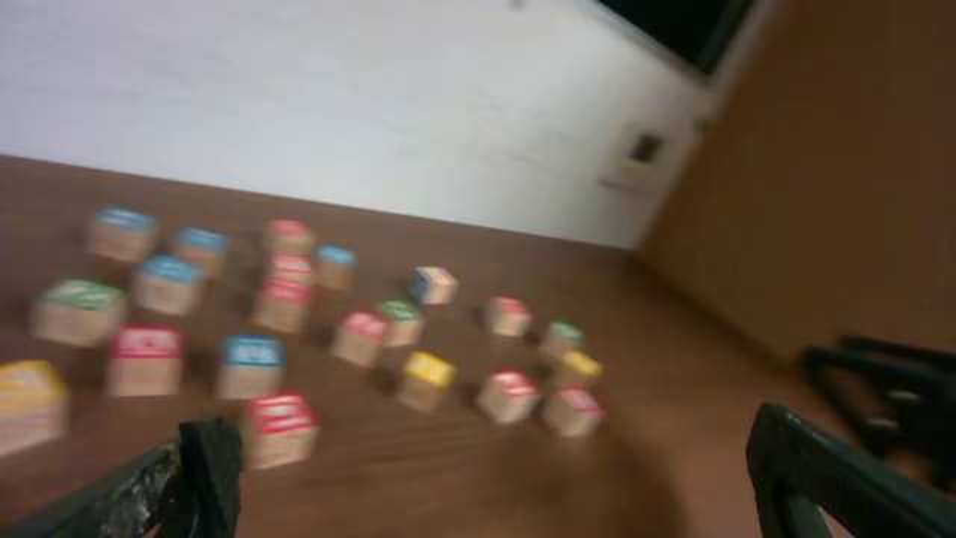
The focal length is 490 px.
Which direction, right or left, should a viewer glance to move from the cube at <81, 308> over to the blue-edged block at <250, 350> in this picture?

Right.

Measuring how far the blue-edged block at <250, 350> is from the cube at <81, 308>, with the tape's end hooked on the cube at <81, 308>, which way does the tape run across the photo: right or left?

Right.

